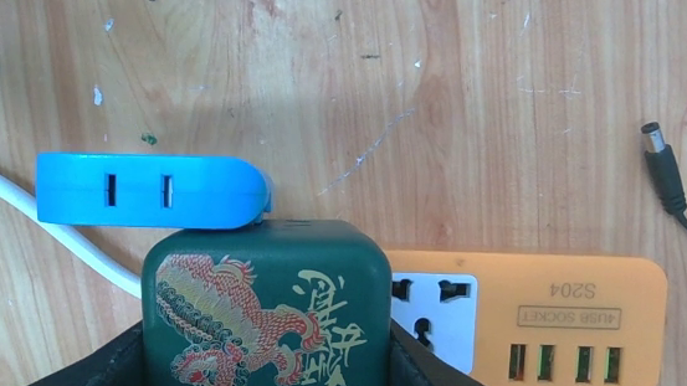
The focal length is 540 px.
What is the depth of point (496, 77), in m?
0.193
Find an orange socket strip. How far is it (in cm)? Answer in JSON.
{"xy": [572, 307], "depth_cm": 17.6}
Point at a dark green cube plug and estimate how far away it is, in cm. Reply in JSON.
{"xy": [267, 293], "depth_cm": 11.8}
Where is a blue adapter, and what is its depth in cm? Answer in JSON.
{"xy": [100, 189], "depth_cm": 11.9}
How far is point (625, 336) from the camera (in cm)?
17.6
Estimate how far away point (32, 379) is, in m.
0.224
